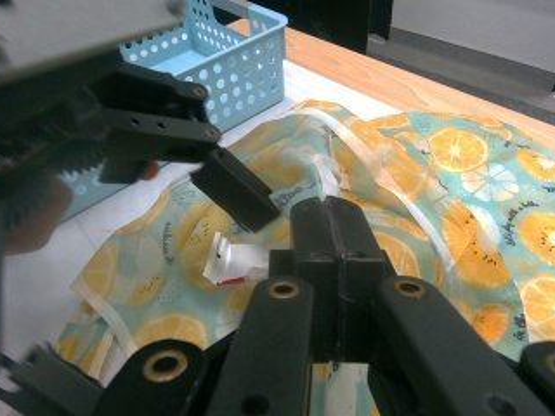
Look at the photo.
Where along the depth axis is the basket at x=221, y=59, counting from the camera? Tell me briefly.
Approximately 12.9 inches.

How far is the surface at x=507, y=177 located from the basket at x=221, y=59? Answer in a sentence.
That's roughly 10.0 inches.

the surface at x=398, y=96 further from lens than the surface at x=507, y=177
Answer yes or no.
Yes.

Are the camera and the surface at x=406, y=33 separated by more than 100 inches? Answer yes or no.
No.

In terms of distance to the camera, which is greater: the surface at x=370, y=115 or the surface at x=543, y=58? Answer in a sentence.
I'd go with the surface at x=543, y=58.

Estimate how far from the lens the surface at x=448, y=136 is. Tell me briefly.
Roughly 12.8 inches from the viewpoint.

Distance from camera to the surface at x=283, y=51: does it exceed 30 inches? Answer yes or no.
No.

